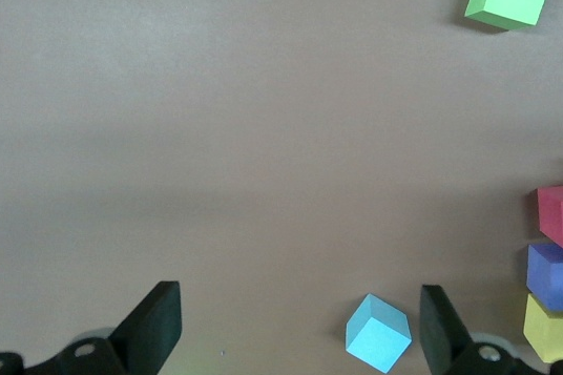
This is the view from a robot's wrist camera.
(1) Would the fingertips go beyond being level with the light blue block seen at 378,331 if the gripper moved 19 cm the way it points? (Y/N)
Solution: N
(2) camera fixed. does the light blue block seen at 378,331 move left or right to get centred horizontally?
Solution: left
